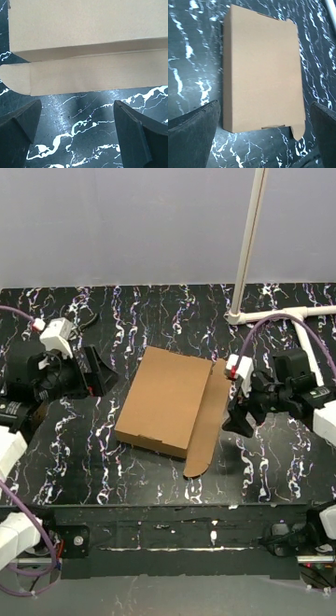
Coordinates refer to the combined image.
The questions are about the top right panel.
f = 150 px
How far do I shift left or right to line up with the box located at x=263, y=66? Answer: left: 0.2 inches
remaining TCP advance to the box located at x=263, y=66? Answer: about 6.3 inches
